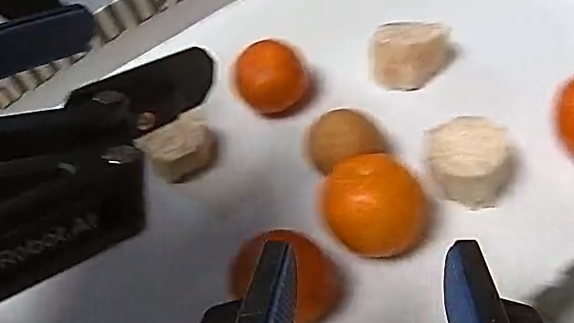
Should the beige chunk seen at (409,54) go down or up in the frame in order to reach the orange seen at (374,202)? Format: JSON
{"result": "down"}
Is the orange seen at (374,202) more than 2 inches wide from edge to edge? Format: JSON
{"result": false}
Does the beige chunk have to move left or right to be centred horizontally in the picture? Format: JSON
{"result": "left"}
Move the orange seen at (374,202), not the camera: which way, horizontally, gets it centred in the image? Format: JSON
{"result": "left"}
